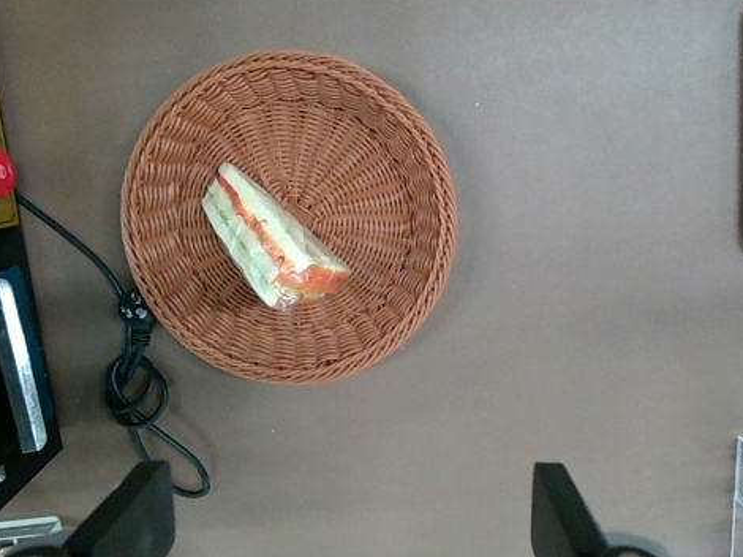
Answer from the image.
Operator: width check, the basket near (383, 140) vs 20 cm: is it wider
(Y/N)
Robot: Y
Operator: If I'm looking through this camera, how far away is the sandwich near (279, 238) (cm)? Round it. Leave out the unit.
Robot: 49
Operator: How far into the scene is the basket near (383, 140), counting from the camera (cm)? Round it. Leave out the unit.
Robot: 56
